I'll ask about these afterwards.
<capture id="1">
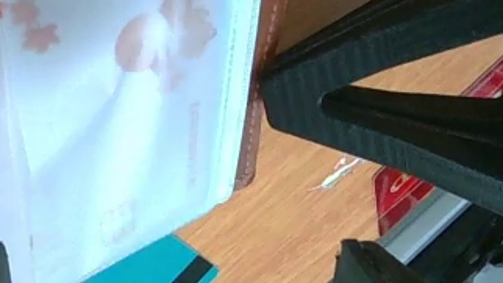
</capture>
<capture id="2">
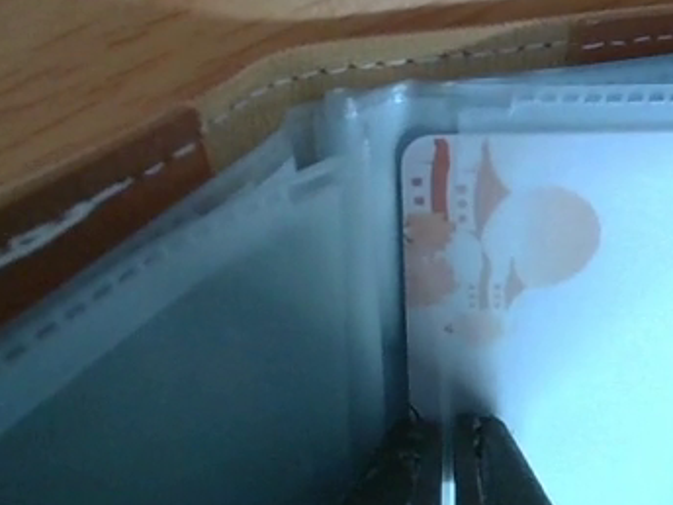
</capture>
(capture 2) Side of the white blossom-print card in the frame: right.
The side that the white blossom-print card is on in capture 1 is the left.
